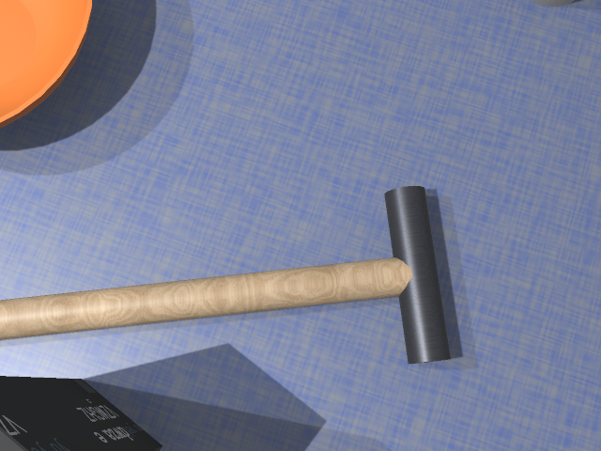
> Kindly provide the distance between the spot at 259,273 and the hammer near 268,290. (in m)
about 0.014 m
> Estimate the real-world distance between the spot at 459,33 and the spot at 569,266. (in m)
about 0.179 m
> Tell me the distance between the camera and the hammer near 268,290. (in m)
about 0.442 m
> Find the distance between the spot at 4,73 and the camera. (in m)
about 0.497 m
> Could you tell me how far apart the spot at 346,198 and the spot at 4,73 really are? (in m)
about 0.253 m
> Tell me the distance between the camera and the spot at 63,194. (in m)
about 0.482 m
